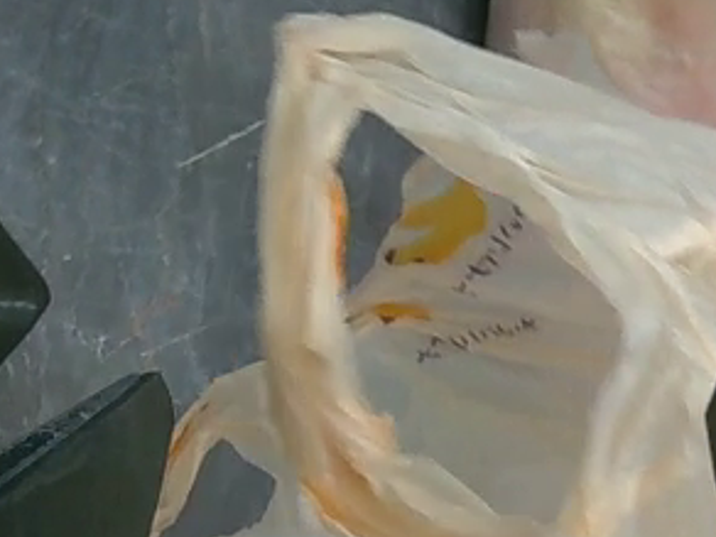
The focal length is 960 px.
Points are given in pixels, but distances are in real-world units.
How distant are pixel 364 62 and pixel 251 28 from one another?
32.1 cm

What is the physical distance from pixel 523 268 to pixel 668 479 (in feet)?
0.268

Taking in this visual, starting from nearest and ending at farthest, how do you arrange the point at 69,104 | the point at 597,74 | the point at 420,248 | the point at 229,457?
the point at 420,248, the point at 69,104, the point at 229,457, the point at 597,74

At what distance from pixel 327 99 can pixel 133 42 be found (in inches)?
11.02

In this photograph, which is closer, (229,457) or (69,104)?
(69,104)

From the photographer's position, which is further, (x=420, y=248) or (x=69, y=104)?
(x=69, y=104)

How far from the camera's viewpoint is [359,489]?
0.167 metres

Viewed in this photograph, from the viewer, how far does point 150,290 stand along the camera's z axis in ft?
1.438

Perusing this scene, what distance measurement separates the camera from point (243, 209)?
1.606 feet

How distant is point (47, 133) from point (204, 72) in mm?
98

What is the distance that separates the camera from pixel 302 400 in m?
0.161

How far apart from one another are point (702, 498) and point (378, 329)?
11.3 cm

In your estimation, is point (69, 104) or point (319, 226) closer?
point (319, 226)

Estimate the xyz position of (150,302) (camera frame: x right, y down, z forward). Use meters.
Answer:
(-0.091, 0.015, 0.438)

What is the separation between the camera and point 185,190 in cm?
45.8

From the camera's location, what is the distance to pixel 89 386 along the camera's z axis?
1.342 ft

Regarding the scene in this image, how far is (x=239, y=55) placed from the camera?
19.34 inches

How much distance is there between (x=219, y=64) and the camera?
47.9cm

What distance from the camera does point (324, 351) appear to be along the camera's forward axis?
0.159 meters

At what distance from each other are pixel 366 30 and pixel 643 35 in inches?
17.25

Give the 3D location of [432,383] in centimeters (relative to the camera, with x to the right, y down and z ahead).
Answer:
(2.0, 3.1, 25.8)

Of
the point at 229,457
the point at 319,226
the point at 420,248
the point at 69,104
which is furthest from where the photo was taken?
the point at 229,457

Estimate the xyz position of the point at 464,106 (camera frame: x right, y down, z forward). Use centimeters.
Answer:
(2.3, -3.5, 20.5)
